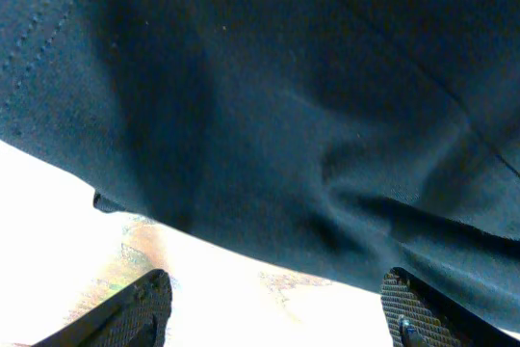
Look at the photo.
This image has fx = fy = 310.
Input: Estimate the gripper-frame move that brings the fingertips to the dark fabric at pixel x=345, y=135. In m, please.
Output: Right 0.024 metres, up 0.037 metres, forward 0.030 metres
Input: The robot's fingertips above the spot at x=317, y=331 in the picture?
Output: Yes
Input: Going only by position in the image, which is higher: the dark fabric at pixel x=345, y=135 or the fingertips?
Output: The dark fabric at pixel x=345, y=135
